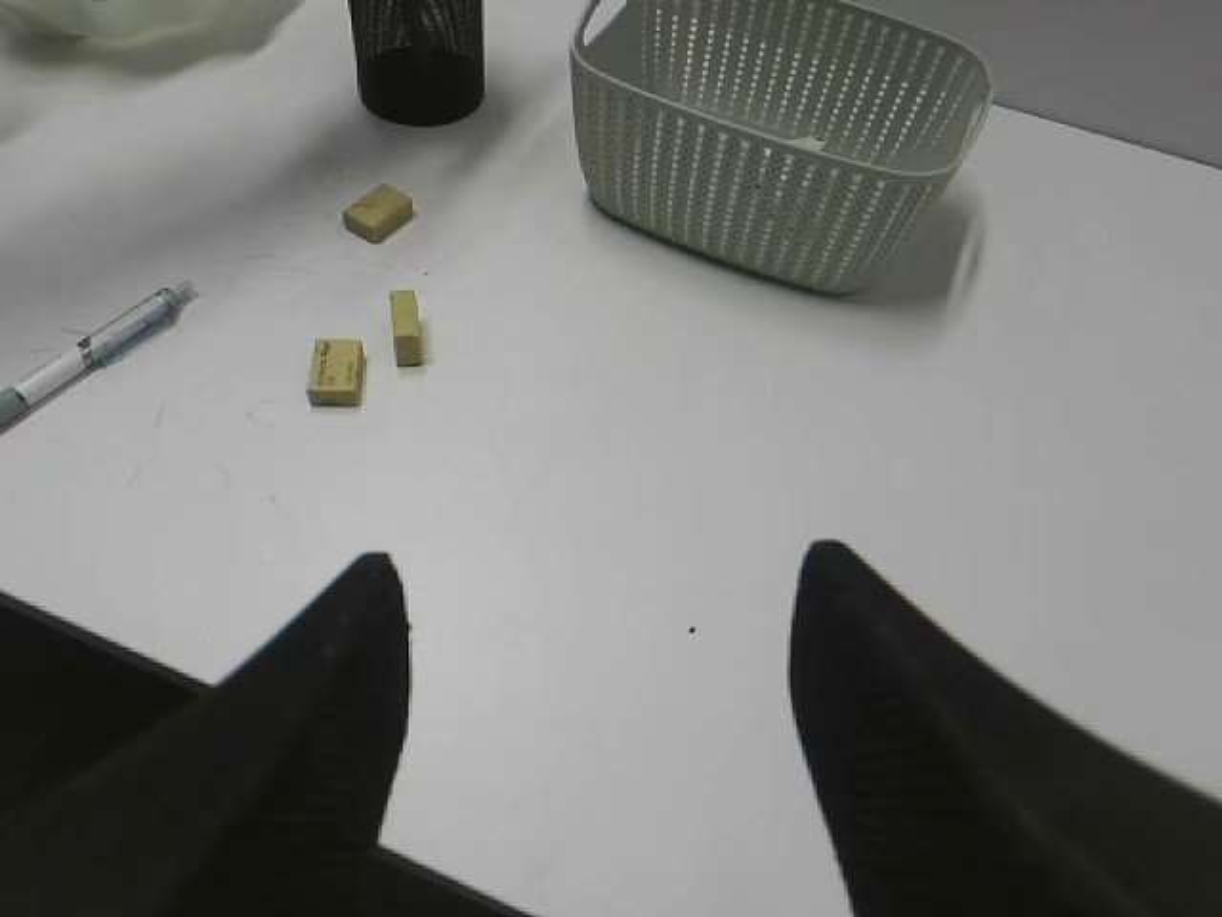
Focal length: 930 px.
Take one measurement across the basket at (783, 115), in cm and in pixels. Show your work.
Actual size: about 19.1 cm
Opposite edges: (570, 58), (945, 189)
Apparent size = sqrt((945 - 570)^2 + (189 - 58)^2) = 397 px
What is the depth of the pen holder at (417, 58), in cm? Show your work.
Actual size: about 7.4 cm
Opposite edges: (356, 63), (484, 63)
Apparent size = 484 - 356 = 128 px
Distance from the camera = focal length * actual size / apparent size = 930 * 7.4 / 128 = 53.8 cm
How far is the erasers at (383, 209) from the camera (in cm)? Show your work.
Actual size: about 3.5 cm
Opposite edges: (354, 232), (406, 193)
Apparent size = sqrt((406 - 354)^2 + (232 - 193)^2) = 65 px
Distance from the camera = focal length * actual size / apparent size = 930 * 3.5 / 65 = 50.1 cm
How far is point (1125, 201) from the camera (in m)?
0.585
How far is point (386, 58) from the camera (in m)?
0.541
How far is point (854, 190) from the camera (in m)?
0.440
